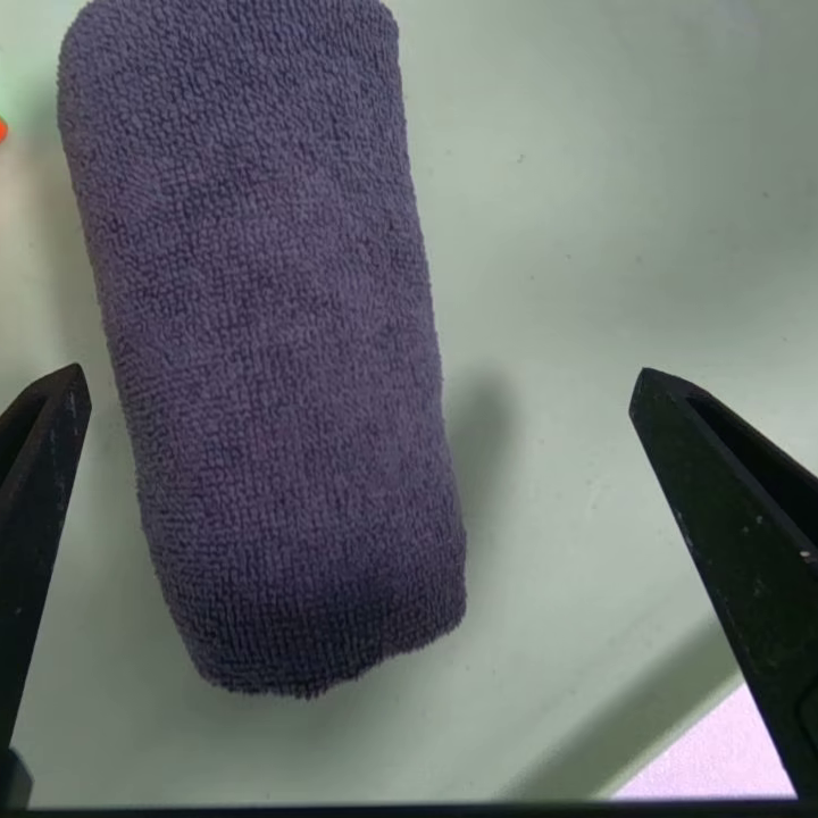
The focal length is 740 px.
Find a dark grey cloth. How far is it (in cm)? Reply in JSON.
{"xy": [230, 98], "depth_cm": 11.1}
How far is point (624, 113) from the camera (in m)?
0.159
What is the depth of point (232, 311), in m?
0.110
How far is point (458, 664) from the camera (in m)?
0.157
